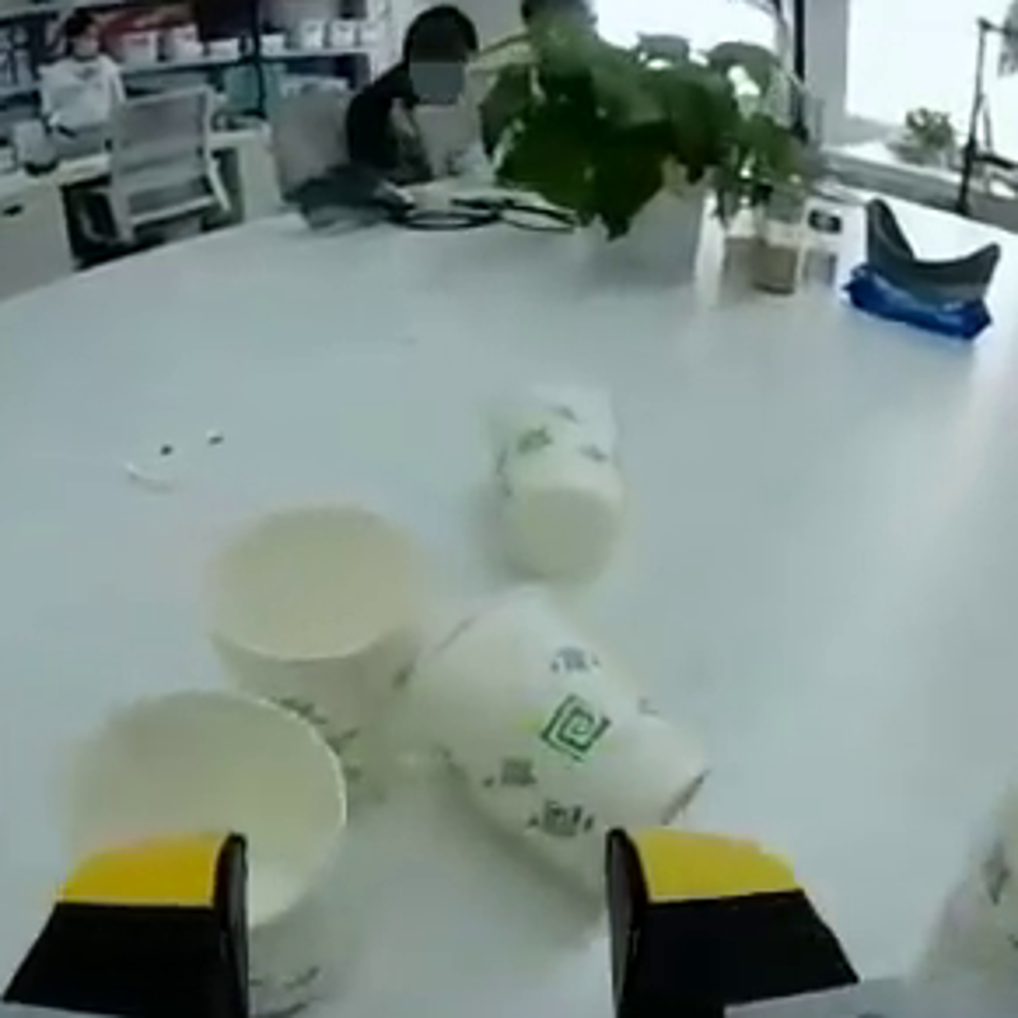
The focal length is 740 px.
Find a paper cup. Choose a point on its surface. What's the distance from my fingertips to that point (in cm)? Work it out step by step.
Where the fingertips would meet: at (404, 774), depth ~ 12.4 cm
Paper cup: at (320, 585), depth ~ 22.3 cm
Forward = object depth - fingertip depth = 22.3 - 12.4 = 9.9 cm
Right of the fingertips ~ -2.8 cm
Down from the fingertips ~ -2.1 cm
Total distance = sqrt(forward**2 + right**2 + down**2) = sqrt(9.9**2 + (-2.8)**2 + (-2.1)**2) = 10.5 cm
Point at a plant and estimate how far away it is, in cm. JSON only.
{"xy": [599, 124], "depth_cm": 67.1}
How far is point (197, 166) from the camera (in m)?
2.701
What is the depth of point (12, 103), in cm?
393.8
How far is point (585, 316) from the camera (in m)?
0.659
